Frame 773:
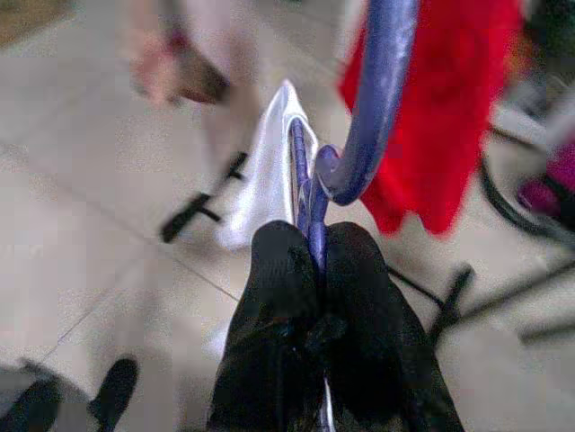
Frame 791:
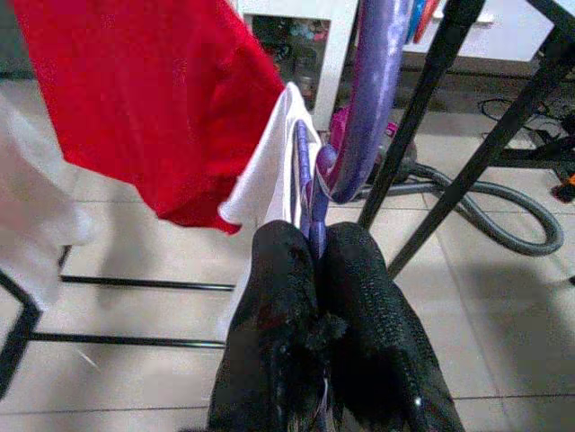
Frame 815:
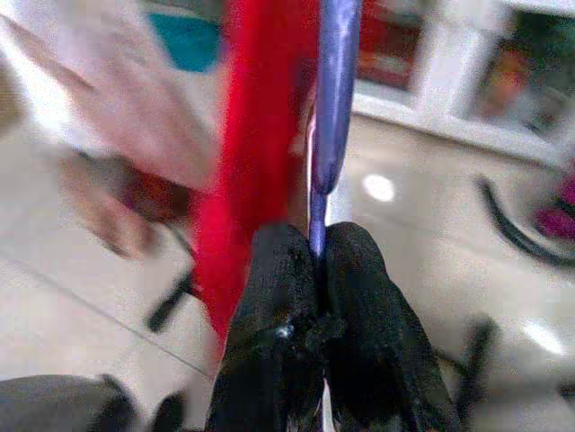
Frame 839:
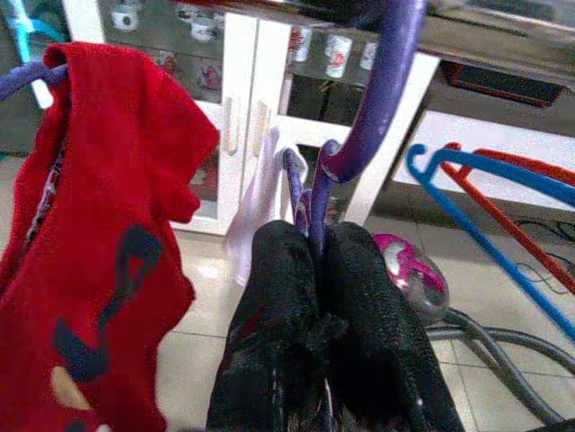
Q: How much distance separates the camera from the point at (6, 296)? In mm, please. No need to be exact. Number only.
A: 195
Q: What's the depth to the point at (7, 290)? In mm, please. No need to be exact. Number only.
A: 194
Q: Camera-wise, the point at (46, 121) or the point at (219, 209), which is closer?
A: point at (46, 121)
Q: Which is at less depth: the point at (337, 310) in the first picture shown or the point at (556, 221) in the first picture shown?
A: point at (337, 310) in the first picture shown
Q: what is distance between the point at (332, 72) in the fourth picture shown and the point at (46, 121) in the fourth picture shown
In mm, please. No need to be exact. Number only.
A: 693
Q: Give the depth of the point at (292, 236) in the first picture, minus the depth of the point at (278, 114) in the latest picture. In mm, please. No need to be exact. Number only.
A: -756
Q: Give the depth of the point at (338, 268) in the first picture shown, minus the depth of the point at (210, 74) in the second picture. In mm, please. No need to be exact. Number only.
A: -210
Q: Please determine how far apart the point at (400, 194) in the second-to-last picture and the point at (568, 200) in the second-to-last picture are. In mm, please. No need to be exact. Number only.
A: 369
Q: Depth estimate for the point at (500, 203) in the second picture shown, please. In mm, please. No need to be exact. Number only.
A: 1166
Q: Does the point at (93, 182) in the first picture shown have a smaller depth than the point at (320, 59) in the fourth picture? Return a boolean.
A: false
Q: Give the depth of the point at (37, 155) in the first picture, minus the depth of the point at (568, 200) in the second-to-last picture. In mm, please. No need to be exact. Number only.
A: 173
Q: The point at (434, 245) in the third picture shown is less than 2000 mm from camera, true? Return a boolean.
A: true
